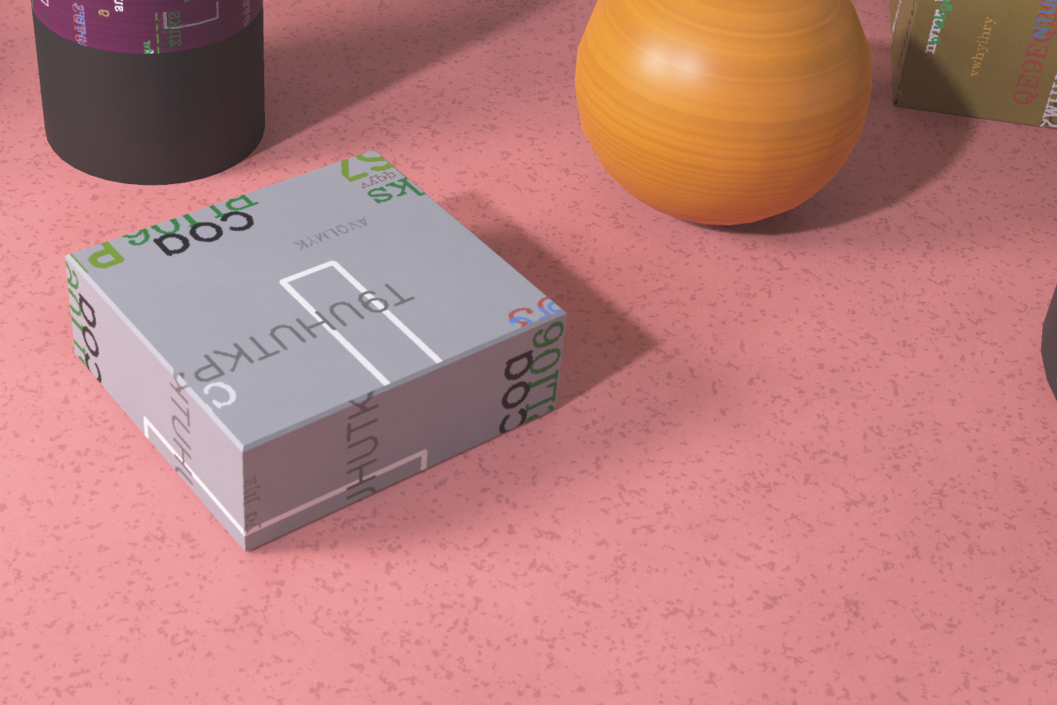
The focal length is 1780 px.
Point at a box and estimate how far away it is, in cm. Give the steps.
Position in the image: (313, 342)
Endpoints: (129, 416), (491, 249)
Apparent span = sqrt((491 - 129)^2 + (416 - 249)^2) = 399 px
Actual span: about 9.0 cm
Distance from the camera = focal length * actual span / apparent span = 1780 * 9.0 / 399 = 40.2 cm
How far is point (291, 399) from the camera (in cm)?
36.7
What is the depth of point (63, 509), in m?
0.379
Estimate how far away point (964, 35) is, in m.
0.516
